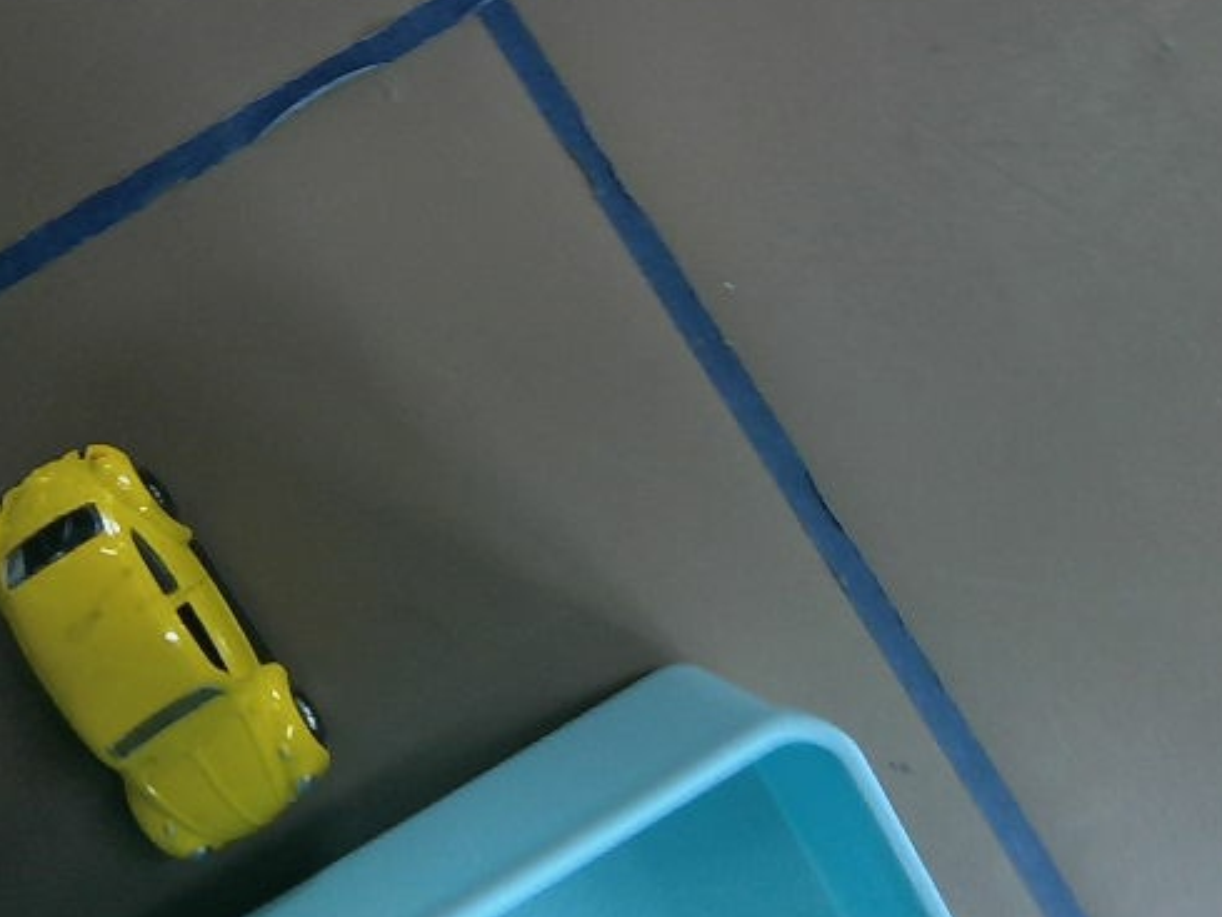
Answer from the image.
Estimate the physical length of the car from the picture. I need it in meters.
0.105 metres
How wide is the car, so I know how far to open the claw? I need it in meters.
0.048 metres
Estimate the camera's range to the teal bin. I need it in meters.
0.316 metres
